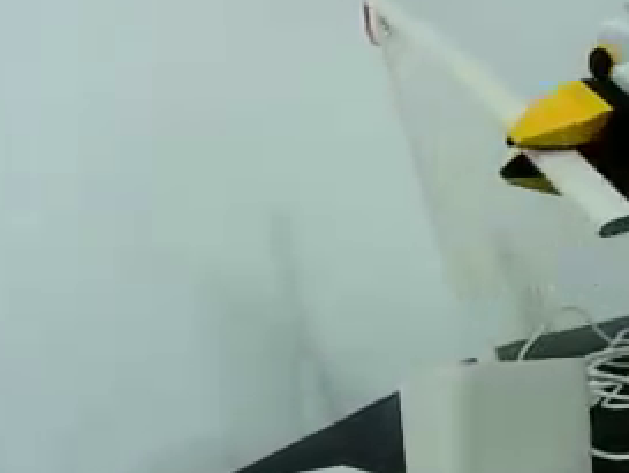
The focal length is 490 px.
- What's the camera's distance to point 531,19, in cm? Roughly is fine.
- 71 cm.
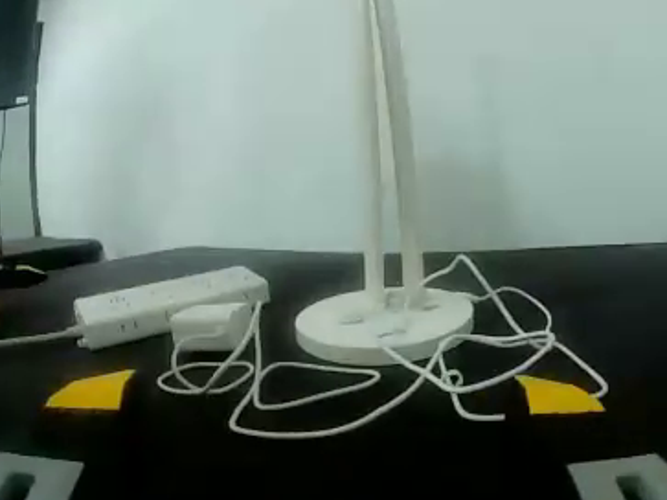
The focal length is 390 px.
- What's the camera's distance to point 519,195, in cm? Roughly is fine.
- 52 cm.
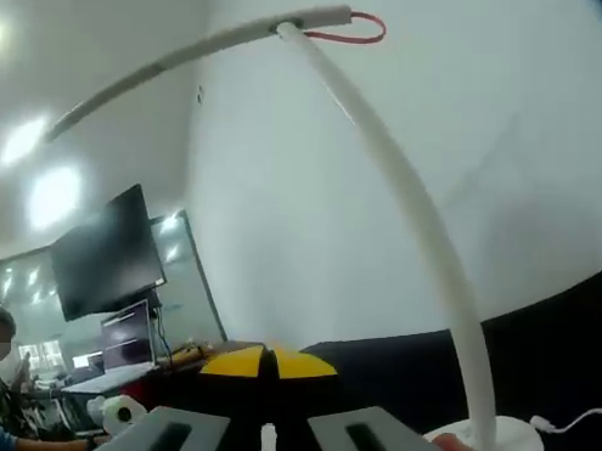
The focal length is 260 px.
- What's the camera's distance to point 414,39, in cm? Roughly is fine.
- 35 cm.
